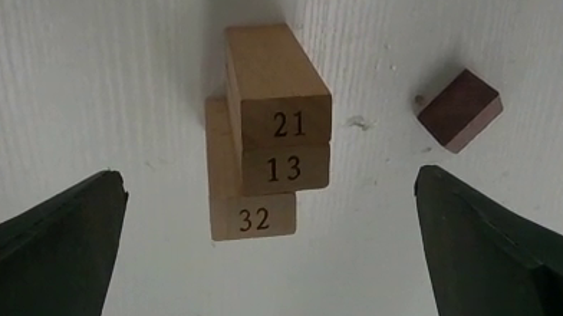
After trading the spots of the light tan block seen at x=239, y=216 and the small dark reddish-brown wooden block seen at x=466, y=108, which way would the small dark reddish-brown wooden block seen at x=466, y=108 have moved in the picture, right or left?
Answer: Left.
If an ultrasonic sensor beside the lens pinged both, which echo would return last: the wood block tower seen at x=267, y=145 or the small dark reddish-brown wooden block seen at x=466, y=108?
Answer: The small dark reddish-brown wooden block.
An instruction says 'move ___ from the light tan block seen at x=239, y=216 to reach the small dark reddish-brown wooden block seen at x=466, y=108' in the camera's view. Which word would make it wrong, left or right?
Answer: Left.
